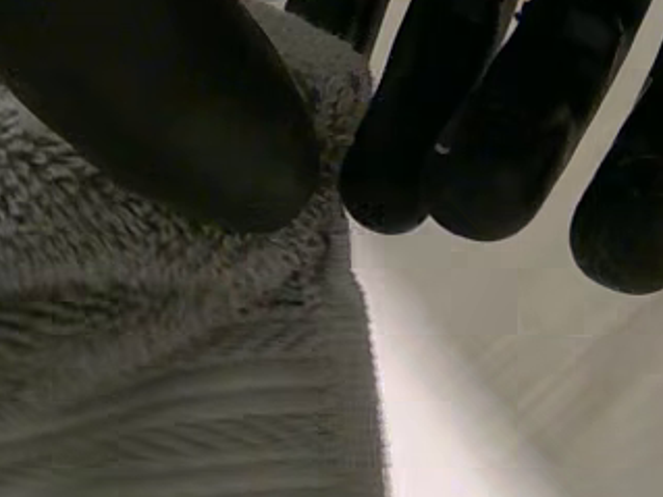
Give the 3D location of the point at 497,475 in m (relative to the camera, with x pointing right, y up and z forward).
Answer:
(0.128, -0.173, 0.613)

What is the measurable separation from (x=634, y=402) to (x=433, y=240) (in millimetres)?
231

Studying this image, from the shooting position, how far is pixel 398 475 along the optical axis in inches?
21.19

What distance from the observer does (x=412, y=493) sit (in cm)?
52.8

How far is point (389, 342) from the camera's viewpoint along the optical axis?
2.267 ft

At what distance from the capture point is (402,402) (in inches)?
24.45

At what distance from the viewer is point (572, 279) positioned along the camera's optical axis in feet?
2.044

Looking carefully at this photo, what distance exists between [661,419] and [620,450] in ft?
0.124

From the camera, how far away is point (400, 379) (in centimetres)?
64.9

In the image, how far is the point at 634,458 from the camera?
559mm

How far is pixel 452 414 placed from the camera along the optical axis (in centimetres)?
64.9

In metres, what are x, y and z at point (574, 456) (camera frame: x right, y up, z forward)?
(0.180, -0.154, 0.590)

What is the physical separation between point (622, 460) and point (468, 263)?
20.8 cm

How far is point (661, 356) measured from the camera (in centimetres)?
56.3

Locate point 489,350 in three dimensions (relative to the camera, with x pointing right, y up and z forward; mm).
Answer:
(129, -83, 659)
